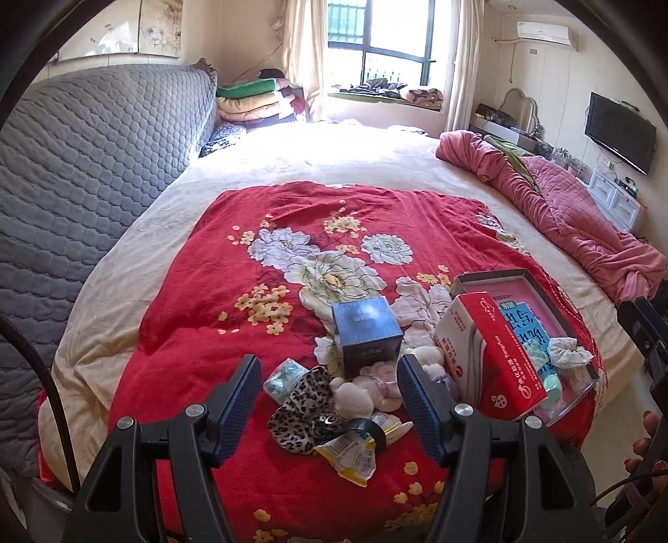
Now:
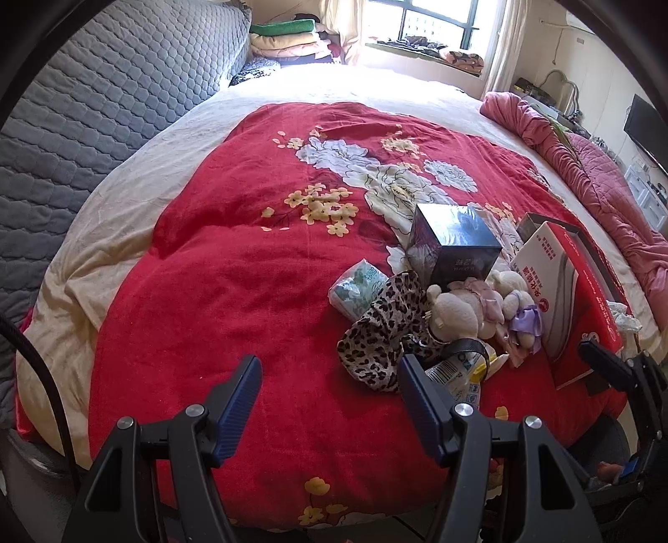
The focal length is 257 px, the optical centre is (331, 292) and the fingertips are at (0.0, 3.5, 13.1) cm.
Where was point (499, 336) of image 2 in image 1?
[405, 407]
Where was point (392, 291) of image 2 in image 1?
[303, 385]
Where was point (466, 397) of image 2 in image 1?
[364, 459]
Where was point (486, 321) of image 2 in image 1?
[387, 399]
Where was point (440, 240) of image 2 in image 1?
[342, 341]
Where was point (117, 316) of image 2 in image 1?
[121, 402]
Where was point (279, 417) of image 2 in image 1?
[233, 470]
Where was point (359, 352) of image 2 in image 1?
[283, 428]
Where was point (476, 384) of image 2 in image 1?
[370, 450]
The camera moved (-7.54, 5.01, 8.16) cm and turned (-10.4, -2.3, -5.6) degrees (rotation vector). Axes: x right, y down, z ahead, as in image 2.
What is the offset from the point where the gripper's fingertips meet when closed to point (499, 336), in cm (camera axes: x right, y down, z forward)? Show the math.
Same point in image 1: (405, 407)
Lens distortion: too large to triangulate
Depth ≈ 21.0 cm
Right of the camera ≈ 16.5 cm
Down from the camera ≈ 4.4 cm
From the fingertips = (right, down, depth) − fingertips = (16.5, 4.4, 21.0) − (0.0, 3.5, 13.1) = (16.5, 0.9, 7.9) cm
Would closing now pinch that exact spot? no
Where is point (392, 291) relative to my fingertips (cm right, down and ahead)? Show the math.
Same point in image 1: (303, 385)
Lens distortion: small
With the camera's turn undone = (303, 385) rotated by (10.4, 2.3, 5.6) degrees = (308, 332)
Disparity in x = 308 − 392 = -84 px
Pixels from centre = 308 − 331 = -23 px
Depth = (focal length × move right − pixels from centre × move ahead) ÷ disparity = (257 × (-7.54) − (-23) × 8.16) ÷ (-84) = (-1937.78 − (-187.68)) ÷ (-84) = -1750.1 ÷ (-84) = 20.8 cm
Right of the camera = (x − centre x) × depth ÷ focal length = (392 − 331) × 20.8 ÷ 257 = 4.9 cm
Down from the camera = (y − centre y) × depth ÷ focal length = (291 − 292) × 20.8 ÷ 257 = -0.1 cm
From the fingertips = (right, down, depth) − fingertips = (4.9, -0.1, 20.8) − (0.0, 3.5, 13.1) = (4.9, -3.6, 7.7) cm
Would closing now pinch that exact spot? no
